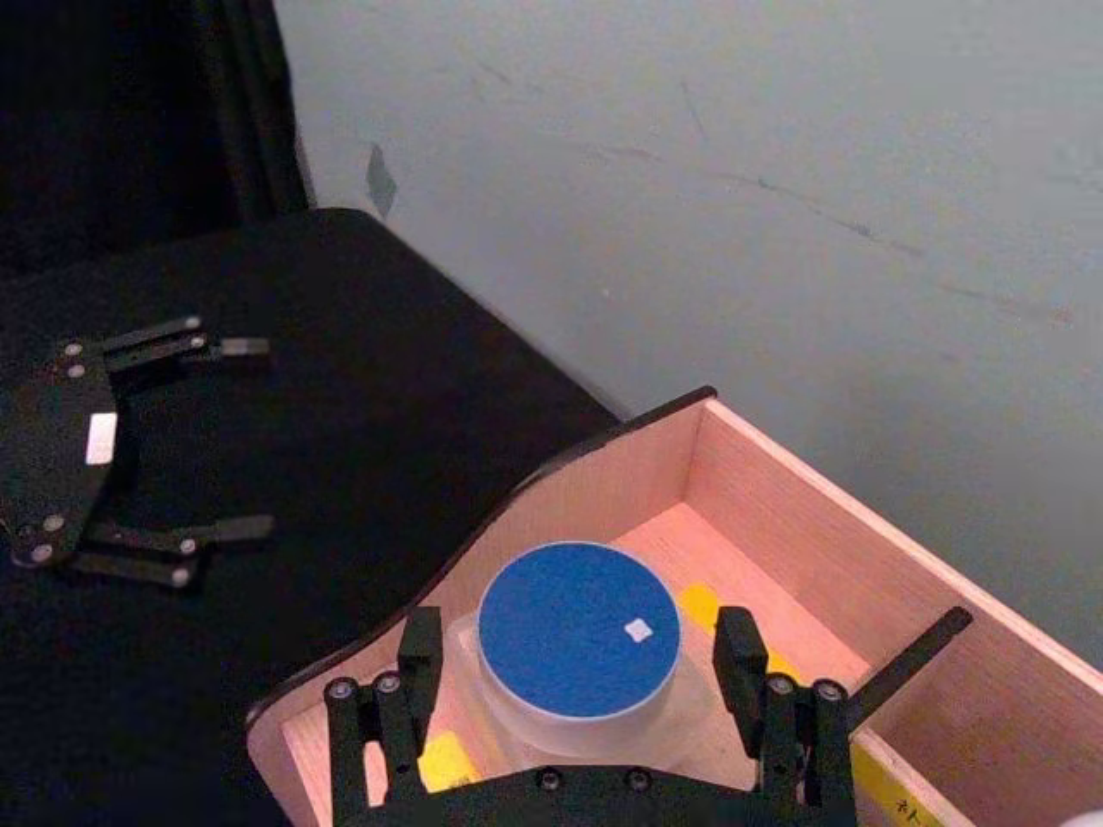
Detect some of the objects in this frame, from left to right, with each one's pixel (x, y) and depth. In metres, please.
black curtain: [126, 124]; 0.705 m
wooden box: [1003, 727]; 0.193 m

